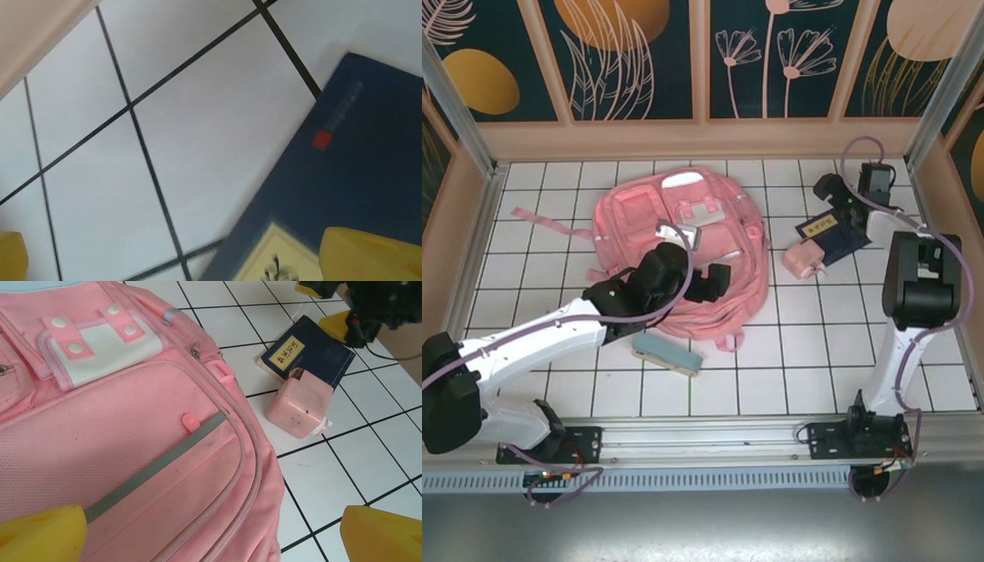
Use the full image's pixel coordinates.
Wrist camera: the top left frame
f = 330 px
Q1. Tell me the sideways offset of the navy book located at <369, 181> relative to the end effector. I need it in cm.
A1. right 7.7cm

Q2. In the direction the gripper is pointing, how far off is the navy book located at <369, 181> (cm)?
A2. ~3.5cm

